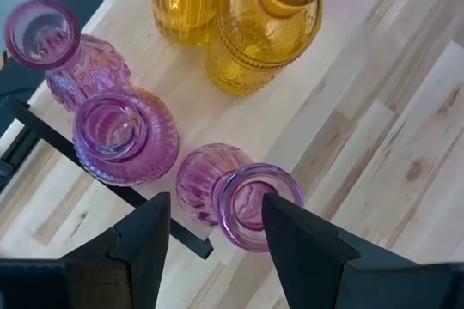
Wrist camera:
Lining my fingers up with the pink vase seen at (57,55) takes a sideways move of 3.3 inches left.
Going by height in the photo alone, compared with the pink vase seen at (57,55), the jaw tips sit lower.
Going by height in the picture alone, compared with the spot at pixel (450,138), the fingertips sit lower.
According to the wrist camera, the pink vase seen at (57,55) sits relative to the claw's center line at 2.2 inches up.
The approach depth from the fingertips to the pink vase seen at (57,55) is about 2.3 inches.
